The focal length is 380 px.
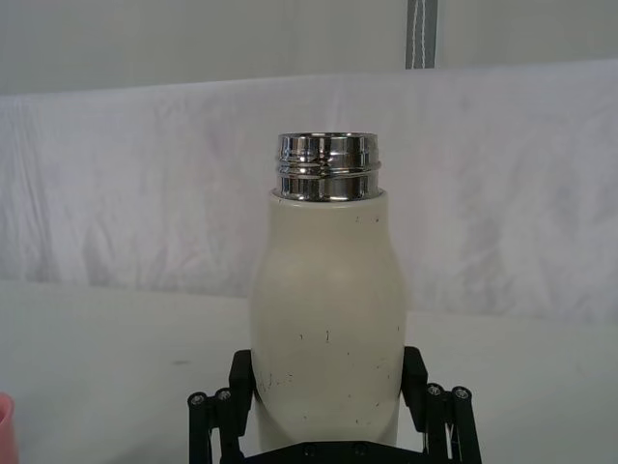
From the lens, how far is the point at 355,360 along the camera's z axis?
0.442 feet

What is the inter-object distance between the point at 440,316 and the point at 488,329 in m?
0.059

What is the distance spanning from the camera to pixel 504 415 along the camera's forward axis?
1.028 ft

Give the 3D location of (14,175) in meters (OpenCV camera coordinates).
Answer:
(-0.524, -0.110, 0.664)

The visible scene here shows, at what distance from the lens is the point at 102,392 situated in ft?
1.173

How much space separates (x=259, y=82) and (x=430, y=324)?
39.7 centimetres

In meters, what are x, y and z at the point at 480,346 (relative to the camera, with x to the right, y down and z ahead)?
(0.185, 0.119, 0.417)

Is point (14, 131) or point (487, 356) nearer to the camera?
point (487, 356)

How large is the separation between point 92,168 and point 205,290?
0.275 metres

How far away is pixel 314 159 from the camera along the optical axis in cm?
12.4

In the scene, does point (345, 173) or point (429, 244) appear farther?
point (429, 244)

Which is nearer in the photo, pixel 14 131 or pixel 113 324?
pixel 113 324

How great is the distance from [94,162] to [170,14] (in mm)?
359

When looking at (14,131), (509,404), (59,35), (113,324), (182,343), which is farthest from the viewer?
(59,35)

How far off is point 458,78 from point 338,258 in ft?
1.436

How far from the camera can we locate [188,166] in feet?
1.917

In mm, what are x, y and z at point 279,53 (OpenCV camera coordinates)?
(-64, -358, 735)

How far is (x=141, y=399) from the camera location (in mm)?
346

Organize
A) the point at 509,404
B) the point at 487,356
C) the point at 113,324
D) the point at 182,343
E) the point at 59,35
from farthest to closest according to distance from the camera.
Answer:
the point at 59,35
the point at 113,324
the point at 182,343
the point at 487,356
the point at 509,404

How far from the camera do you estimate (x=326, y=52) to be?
714 mm

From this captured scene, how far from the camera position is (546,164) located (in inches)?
18.72

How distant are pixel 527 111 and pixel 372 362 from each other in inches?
17.92

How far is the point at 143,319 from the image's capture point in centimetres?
50.0
